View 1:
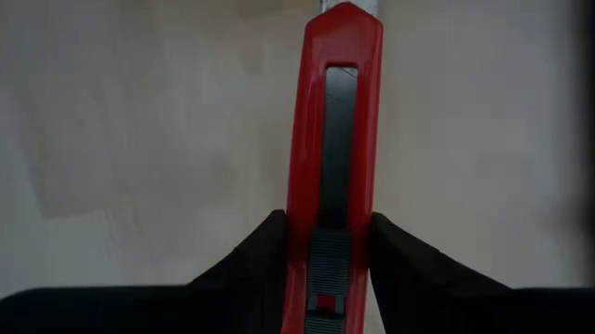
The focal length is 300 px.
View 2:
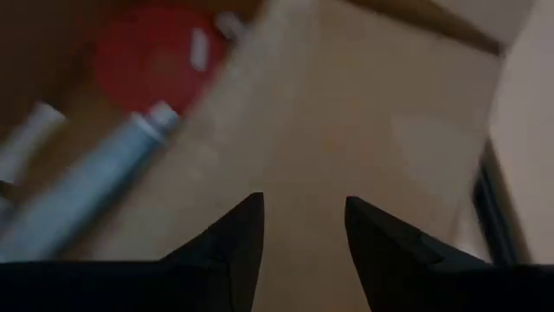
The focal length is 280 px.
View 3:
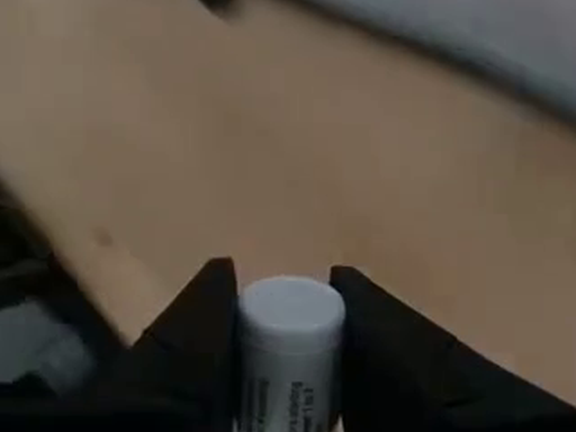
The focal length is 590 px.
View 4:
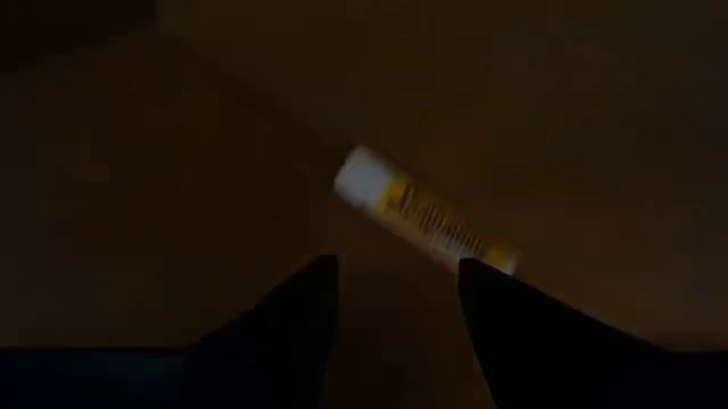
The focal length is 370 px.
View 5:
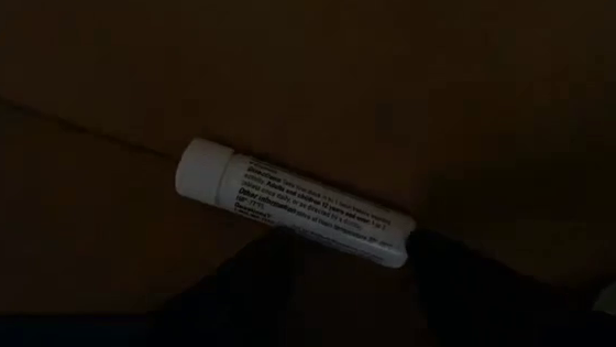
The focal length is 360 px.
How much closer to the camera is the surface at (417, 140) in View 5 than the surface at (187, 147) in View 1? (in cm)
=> 7.4cm.
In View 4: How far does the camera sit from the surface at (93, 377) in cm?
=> About 3.5cm.
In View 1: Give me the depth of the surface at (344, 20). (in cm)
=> About 9.2cm.
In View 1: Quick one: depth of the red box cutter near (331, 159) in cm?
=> About 9.3cm.
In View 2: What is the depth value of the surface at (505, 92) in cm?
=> About 39.0cm.
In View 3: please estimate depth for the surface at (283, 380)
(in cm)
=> About 8.6cm.
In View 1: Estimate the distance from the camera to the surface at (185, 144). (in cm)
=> About 16.9cm.
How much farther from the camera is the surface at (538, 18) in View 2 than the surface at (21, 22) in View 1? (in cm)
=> 28.5cm.
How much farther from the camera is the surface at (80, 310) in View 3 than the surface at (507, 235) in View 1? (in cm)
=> 7.1cm.
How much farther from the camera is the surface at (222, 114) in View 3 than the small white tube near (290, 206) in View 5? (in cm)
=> 13.8cm.
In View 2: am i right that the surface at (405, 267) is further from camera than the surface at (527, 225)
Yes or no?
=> No.
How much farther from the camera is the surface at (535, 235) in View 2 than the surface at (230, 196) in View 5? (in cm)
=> 24.4cm.
